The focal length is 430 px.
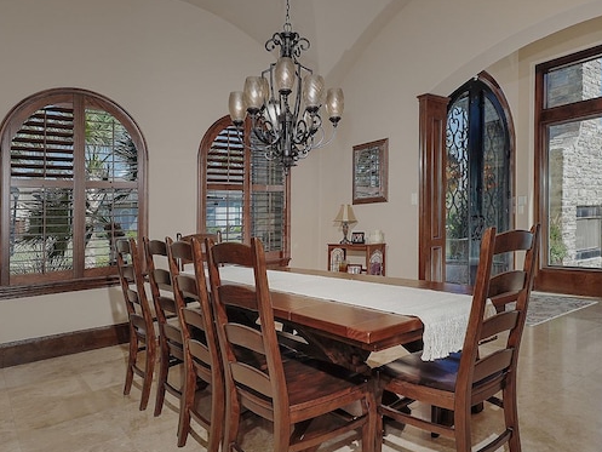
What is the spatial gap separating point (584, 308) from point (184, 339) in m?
5.03

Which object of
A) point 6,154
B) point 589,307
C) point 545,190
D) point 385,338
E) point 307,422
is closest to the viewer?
point 385,338

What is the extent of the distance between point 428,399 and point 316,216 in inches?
153

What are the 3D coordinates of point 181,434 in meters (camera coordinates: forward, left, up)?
(2.12, 0.59, -1.02)

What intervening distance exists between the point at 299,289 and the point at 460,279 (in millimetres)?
4119

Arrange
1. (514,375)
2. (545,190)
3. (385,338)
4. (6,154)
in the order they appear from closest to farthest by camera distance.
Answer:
(385,338), (514,375), (6,154), (545,190)

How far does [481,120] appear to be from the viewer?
602 centimetres

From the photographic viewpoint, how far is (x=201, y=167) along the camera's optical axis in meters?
4.43

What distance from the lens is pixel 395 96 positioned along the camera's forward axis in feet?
15.0

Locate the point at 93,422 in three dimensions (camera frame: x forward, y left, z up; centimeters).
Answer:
(242, 116, -110)

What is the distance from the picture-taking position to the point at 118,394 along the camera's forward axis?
2.81 m

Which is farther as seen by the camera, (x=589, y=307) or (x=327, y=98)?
(x=589, y=307)

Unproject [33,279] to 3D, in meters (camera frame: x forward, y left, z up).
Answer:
(3.55, 2.20, -0.44)

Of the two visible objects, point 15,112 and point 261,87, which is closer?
point 261,87

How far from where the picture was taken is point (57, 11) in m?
3.62

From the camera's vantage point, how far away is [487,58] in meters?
3.92

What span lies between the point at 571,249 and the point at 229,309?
5.55m

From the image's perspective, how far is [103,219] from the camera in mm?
3865

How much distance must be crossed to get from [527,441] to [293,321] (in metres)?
1.41

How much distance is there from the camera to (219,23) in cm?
457

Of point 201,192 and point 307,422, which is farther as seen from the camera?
point 201,192

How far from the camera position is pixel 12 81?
3.43 m

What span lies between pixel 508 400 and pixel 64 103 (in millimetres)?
3859
